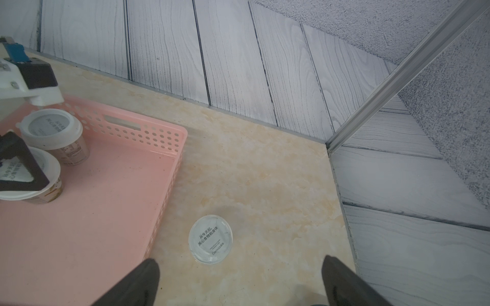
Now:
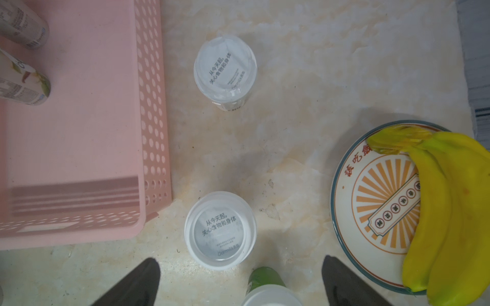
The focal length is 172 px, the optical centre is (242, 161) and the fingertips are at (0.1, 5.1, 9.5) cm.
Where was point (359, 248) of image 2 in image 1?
out of view
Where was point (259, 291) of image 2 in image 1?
out of view
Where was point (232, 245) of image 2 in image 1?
out of view
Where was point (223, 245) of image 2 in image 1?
out of view
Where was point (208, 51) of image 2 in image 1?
[203, 221]
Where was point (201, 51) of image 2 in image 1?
[199, 220]
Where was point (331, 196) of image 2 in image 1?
out of view
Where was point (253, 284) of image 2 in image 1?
out of view
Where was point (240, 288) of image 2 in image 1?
out of view
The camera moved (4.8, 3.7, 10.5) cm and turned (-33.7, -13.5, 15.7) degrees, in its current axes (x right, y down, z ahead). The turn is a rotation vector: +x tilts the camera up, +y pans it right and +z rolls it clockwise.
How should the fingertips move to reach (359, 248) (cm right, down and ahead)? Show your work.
In image 1: out of view, so can't triangulate
Depth by eye: about 21.9 cm
Right of the camera: about 15.0 cm
Down from the camera: about 10.3 cm
From the fingertips = (right, down, depth) - fingertips = (15.0, 10.3, 21.9) - (0.1, 5.1, 9.5) = (14.9, 5.2, 12.4) cm
Between the fingers? no
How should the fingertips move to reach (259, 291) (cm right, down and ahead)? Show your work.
In image 1: out of view, so can't triangulate
Depth by eye: about 16.8 cm
Right of the camera: about 1.7 cm
Down from the camera: about 11.8 cm
From the fingertips = (right, down, depth) - fingertips = (1.7, 11.8, 16.8) - (0.1, 5.1, 9.5) = (1.6, 6.7, 7.3) cm
Between the fingers? no
